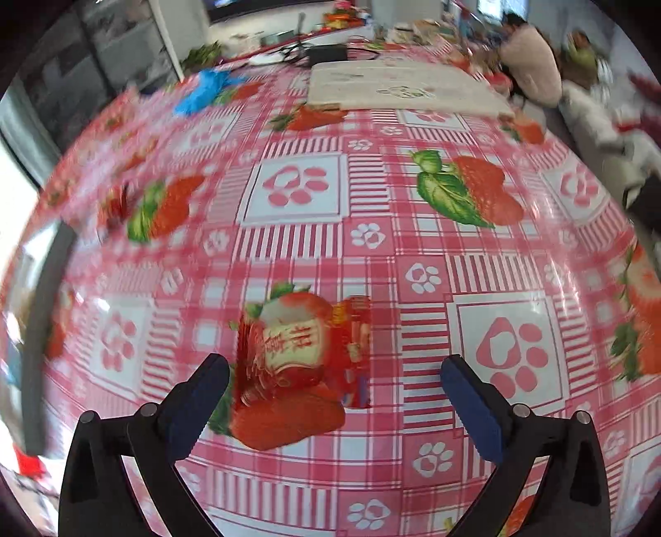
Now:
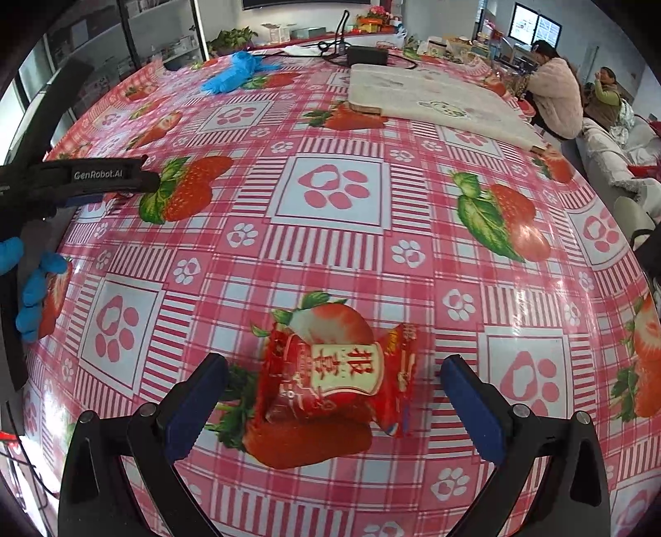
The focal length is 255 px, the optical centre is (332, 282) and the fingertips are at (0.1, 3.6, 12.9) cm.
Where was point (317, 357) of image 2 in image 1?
[268, 338]
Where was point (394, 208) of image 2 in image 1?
[352, 196]
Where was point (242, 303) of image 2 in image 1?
[219, 303]
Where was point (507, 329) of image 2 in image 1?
[479, 297]
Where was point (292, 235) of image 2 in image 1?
[259, 235]
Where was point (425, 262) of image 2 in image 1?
[385, 241]
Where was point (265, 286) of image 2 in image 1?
[237, 285]
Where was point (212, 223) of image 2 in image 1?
[190, 235]
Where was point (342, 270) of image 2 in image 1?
[305, 260]
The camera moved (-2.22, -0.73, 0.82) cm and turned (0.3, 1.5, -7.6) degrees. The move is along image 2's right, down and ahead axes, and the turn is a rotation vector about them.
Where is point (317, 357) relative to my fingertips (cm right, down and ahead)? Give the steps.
In image 1: (268, 338)
Lens distortion: small
Corrected for the turn = (268, 338) rotated by (-0.3, -1.5, 7.6) degrees = (254, 330)
Parallax in x = 254 − 317 = -63 px
Pixels from centre = 254 − 332 = -78 px
Depth = (focal length × move right − pixels from centre × move ahead) / parallax = (255 × (-2.22) − (-78) × 0.82) / (-63) = (-566.1 − (-63.96)) / (-63) = -502.14 / (-63) = 8.0 cm
Right of the camera = (x − centre x) × depth / focal length = (317 − 332) × 8.0 / 255 = -0.5 cm
Down from the camera = (y − centre y) × depth / focal length = (357 − 282) × 8.0 / 255 = 2.4 cm
From the fingertips = (right, down, depth) − fingertips = (-0.5, 2.4, 8.0) − (0.1, 3.6, 12.9) = (-0.6, -1.2, -4.9) cm
Is that point where the fingertips would close? no
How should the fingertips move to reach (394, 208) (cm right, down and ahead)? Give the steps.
In image 1: (352, 196)
Lens distortion: small
Corrected for the turn = (352, 196) rotated by (-0.3, -1.5, 7.6) degrees = (356, 201)
Parallax in x = 356 − 394 = -38 px
Pixels from centre = 356 − 332 = 24 px
Depth = (focal length × move right − pixels from centre × move ahead) / parallax = (255 × (-2.22) − 24 × 0.82) / (-38) = (-566.1 − 19.68) / (-38) = -585.78 / (-38) = 15.4 cm
Right of the camera ≈ 3.9 cm
Down from the camera ≈ -4.7 cm
From the fingertips = (right, down, depth) − fingertips = (3.9, -4.7, 15.4) − (0.1, 3.6, 12.9) = (3.8, -8.3, 2.5) cm
Is that point where the fingertips would close? no
